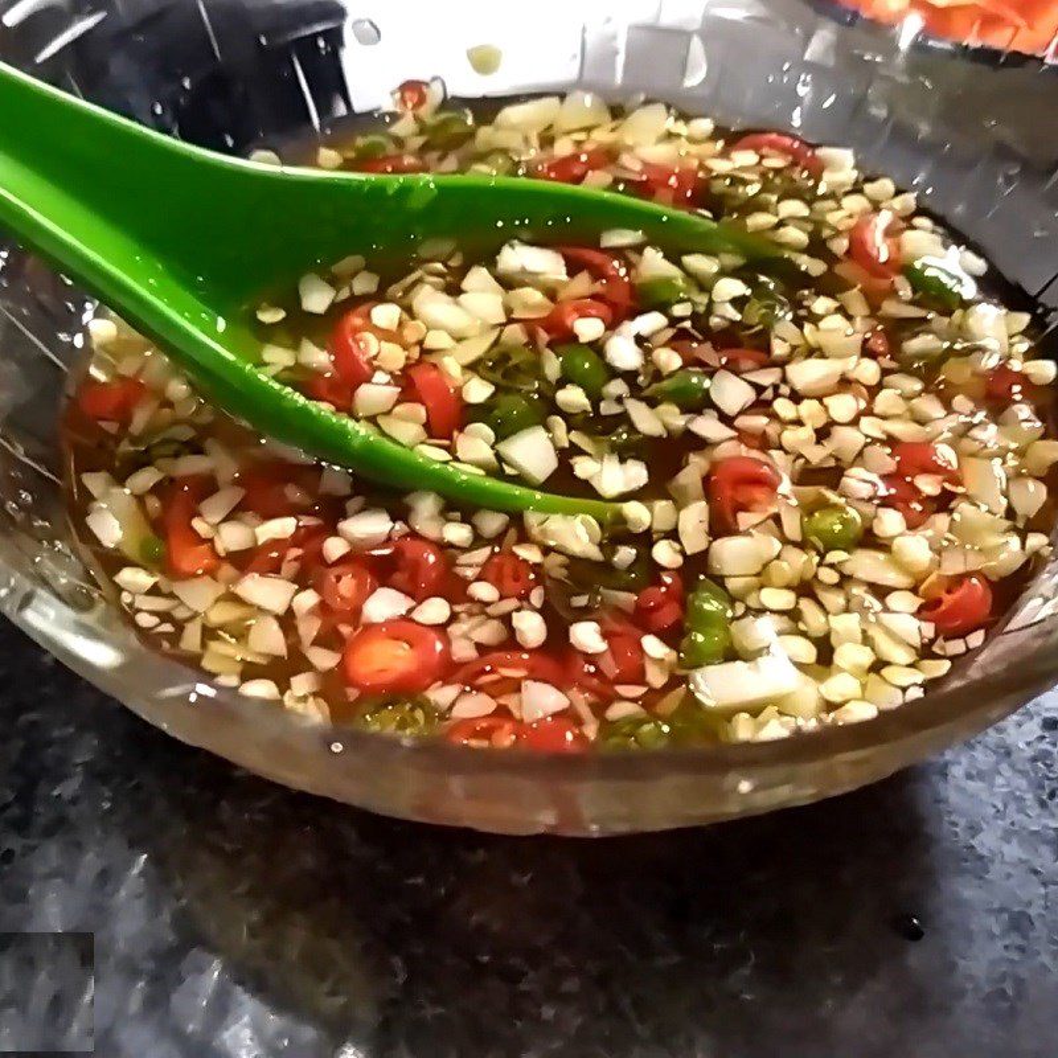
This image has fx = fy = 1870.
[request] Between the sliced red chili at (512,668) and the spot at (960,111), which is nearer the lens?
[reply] The sliced red chili at (512,668)
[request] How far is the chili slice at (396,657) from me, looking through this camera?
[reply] 223mm
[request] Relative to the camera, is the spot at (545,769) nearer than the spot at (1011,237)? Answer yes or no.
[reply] Yes
